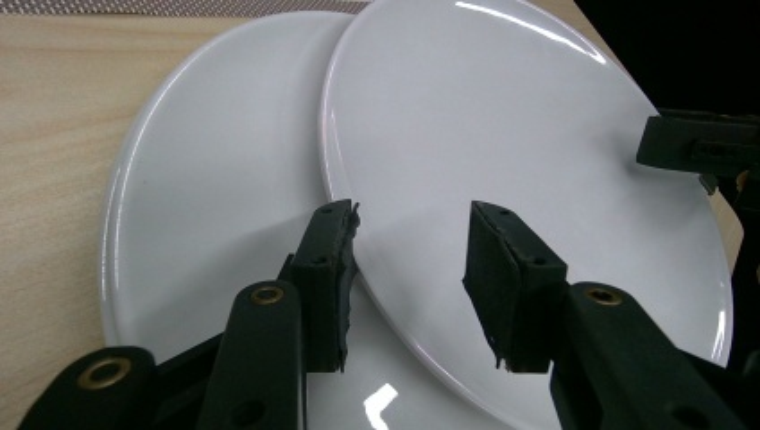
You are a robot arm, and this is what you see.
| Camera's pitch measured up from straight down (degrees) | 41 |
